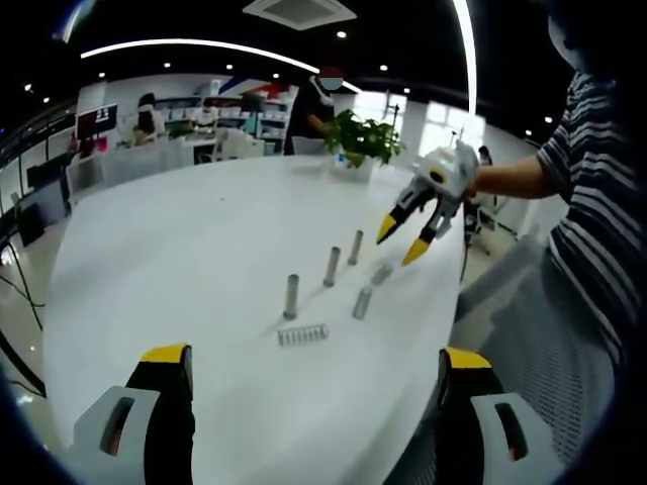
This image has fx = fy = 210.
distant one of the spot at pixel <420, 116>, the spot at pixel <286, 230>:
spot at pixel <420, 116>
nearest pick (the spot at pixel <226, 138>, the spot at pixel <180, 376>):
spot at pixel <180, 376>
measured depth of the spot at pixel <391, 131> (m):
0.8
farther from lens, the spot at pixel <434, 98> or the spot at pixel <496, 246>:
spot at pixel <434, 98>
the spot at pixel <434, 98> distance from the spot at pixel <391, 131> (m):
4.3
